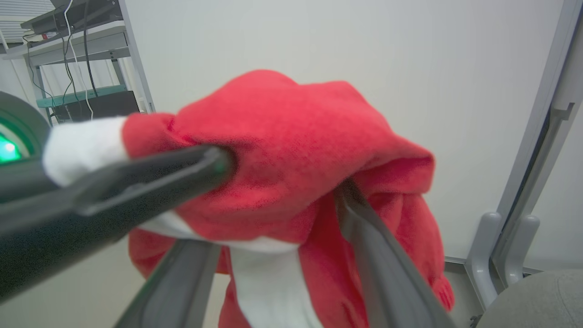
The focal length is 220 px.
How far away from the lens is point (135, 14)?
59.5 centimetres

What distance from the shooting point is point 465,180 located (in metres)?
0.50

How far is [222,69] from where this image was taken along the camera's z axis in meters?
0.58

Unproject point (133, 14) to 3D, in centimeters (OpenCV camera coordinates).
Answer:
(-43.5, -41.2, 59.7)

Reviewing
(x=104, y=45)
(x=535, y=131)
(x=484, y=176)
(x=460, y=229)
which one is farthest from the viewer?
(x=104, y=45)

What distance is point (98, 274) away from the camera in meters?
0.73

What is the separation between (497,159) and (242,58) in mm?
626

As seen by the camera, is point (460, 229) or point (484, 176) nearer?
point (484, 176)

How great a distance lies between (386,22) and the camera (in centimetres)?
42.5

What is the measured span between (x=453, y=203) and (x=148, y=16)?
0.93 meters

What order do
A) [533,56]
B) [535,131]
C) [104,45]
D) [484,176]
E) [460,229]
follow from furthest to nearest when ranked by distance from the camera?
[104,45] → [460,229] → [484,176] → [535,131] → [533,56]

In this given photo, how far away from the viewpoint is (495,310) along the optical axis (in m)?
0.33

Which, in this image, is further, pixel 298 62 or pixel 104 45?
pixel 104 45

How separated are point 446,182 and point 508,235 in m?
0.21

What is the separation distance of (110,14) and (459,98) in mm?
1079

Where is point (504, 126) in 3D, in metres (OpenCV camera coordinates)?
(0.435, -0.072, 0.432)

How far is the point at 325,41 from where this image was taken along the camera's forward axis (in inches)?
18.68

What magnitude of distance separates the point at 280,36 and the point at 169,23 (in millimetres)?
316

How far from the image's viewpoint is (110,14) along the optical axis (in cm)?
73.6

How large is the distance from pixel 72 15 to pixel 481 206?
1.46 meters

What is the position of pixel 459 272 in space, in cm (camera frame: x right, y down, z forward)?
(49.7, 32.1, 62.9)
